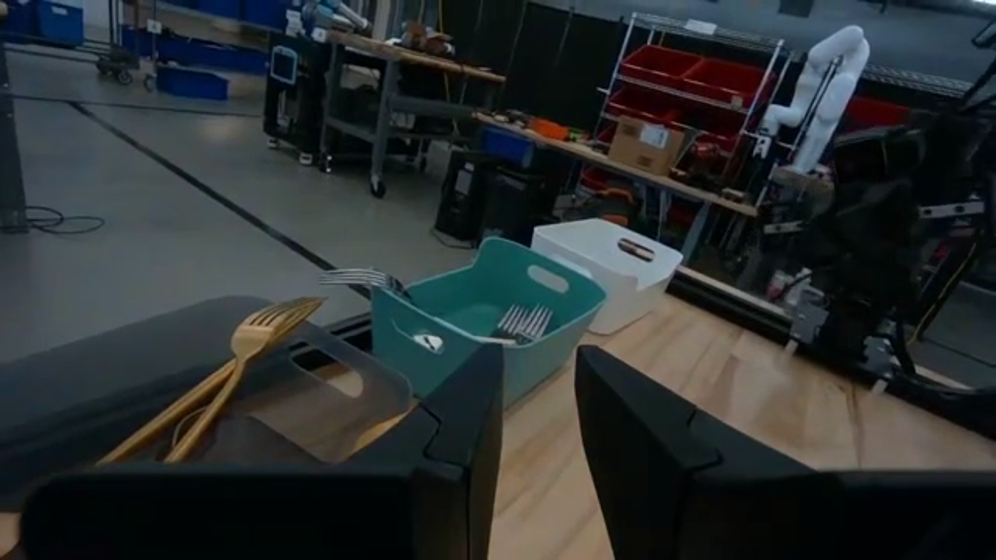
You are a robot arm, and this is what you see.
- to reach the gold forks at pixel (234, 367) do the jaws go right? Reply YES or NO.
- NO.
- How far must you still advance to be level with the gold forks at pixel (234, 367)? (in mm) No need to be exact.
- 130 mm more.
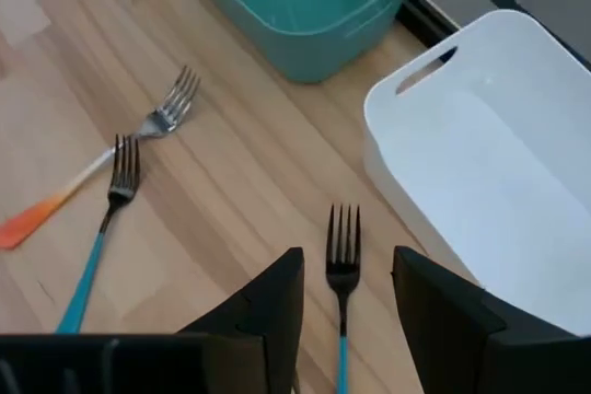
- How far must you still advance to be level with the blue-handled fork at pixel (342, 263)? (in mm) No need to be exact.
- 138 mm more.
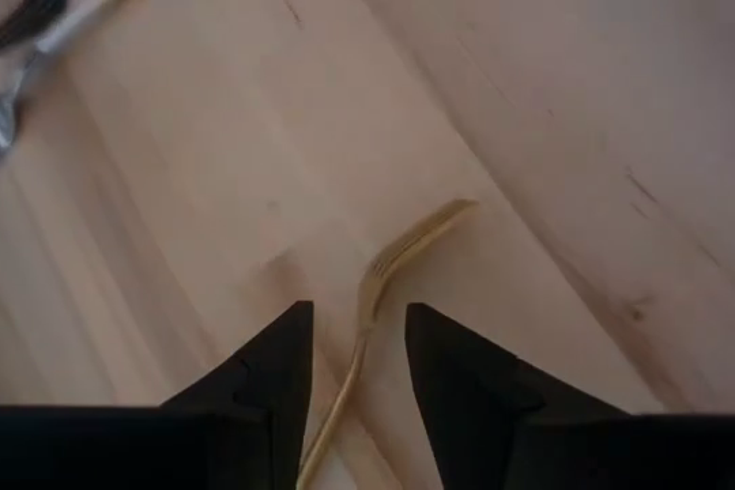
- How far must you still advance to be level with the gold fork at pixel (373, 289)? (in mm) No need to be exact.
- 37 mm more.
